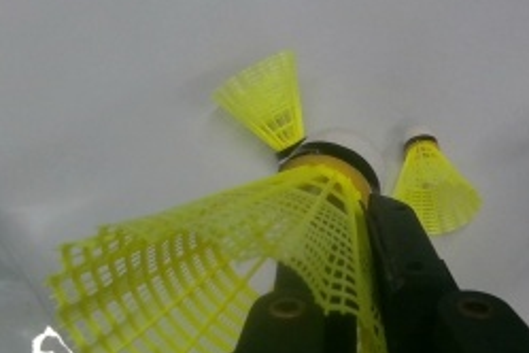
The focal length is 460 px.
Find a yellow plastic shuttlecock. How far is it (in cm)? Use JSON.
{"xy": [434, 188], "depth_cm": 35.0}
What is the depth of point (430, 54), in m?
0.409
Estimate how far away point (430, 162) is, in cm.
32.9
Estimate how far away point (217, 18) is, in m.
0.365
